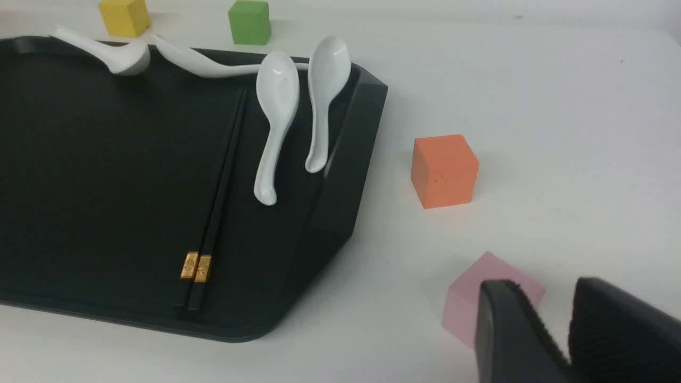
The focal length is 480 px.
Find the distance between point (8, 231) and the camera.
31.9cm

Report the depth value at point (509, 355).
8.5cm

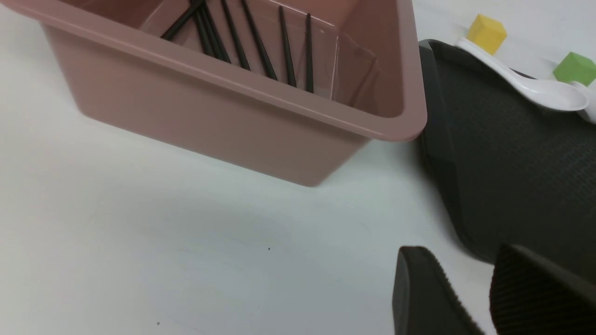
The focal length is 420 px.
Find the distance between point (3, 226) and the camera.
20.4cm

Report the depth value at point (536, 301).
9.9cm

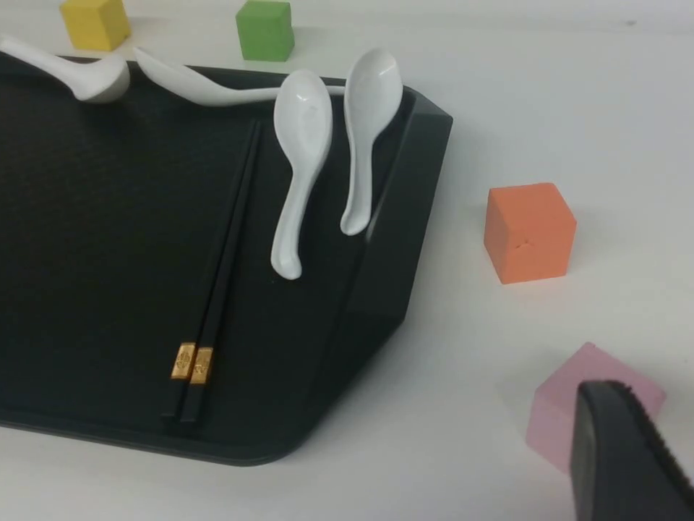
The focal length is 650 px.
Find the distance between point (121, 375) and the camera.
30.4cm

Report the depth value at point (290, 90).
43.4cm

